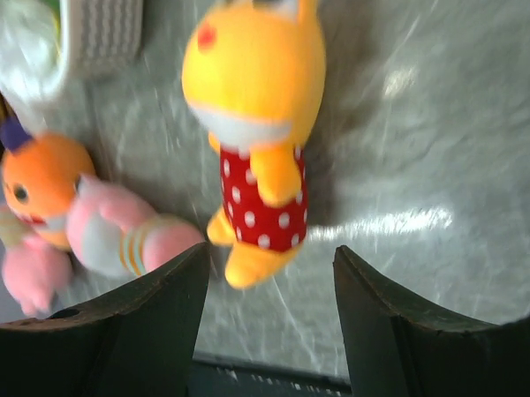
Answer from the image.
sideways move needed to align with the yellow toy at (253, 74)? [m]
left: 0.011 m

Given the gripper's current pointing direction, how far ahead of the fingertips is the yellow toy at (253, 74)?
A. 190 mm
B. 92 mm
B

